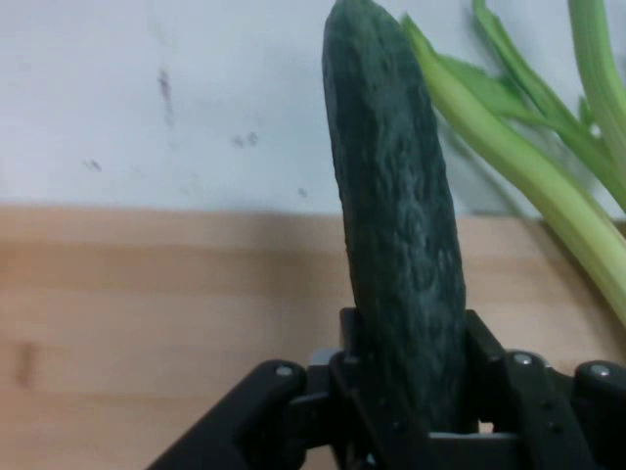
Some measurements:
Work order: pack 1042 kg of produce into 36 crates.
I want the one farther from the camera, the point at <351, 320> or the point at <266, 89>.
point at <266, 89>
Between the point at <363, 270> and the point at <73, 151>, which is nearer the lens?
point at <363, 270>
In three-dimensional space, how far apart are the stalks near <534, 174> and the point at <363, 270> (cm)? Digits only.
16.7
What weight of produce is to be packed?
1042 kg
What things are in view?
Cucumber, green stalks, black gripper, wooden surface, scuffed white surface
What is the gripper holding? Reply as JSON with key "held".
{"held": "cucumber"}
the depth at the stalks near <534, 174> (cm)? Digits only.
28.4
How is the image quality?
The image is slightly soft, with the lower part of the gripper in dark shadow.
